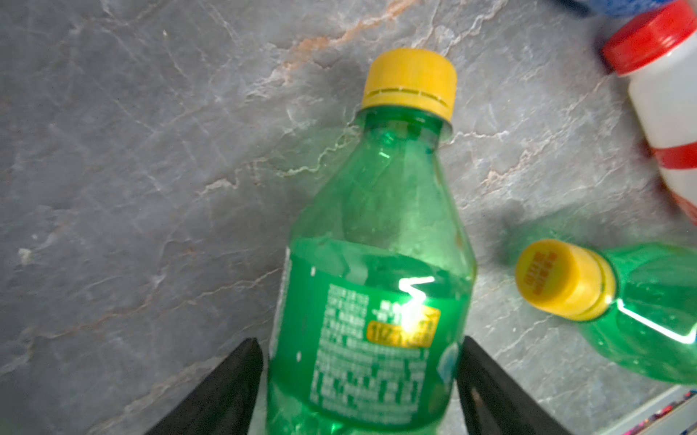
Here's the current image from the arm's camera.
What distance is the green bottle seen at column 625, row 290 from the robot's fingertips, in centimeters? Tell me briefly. My estimate: 11.7 centimetres.
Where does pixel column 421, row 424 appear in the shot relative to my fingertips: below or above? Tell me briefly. Pixel column 421, row 424 appears below the fingertips in the shot.
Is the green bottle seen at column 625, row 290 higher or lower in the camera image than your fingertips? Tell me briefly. In the camera image, the green bottle seen at column 625, row 290 appears higher than the fingertips.
